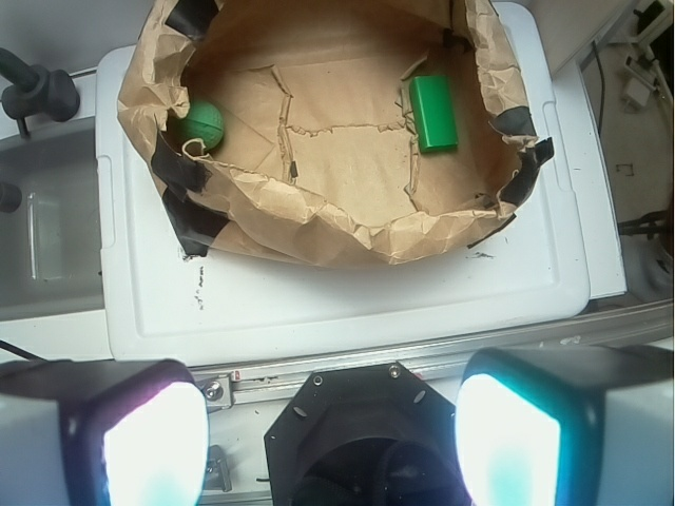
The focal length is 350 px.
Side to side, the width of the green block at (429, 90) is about three centimetres.
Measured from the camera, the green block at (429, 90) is twenty-eight centimetres away.
